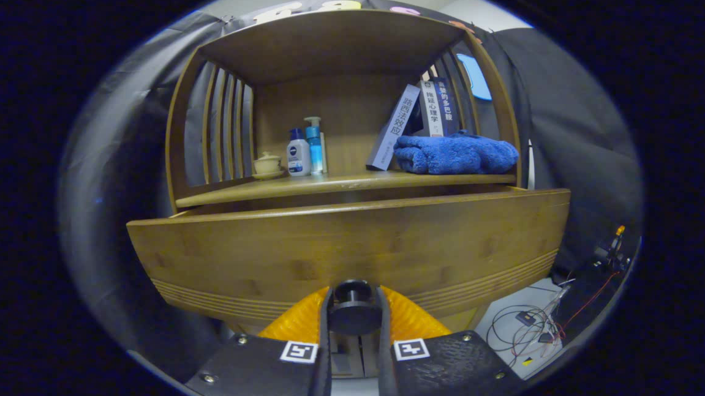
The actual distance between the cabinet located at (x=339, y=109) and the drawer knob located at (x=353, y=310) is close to 579 mm.
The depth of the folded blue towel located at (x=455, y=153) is 223 mm.
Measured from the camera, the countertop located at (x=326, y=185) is 229 mm away.
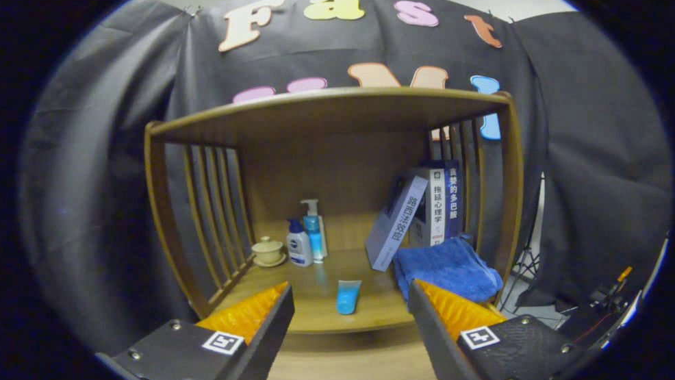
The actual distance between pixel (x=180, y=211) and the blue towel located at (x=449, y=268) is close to 771 mm.
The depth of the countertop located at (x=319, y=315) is 326 mm.
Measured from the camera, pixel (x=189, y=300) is 272 mm away.
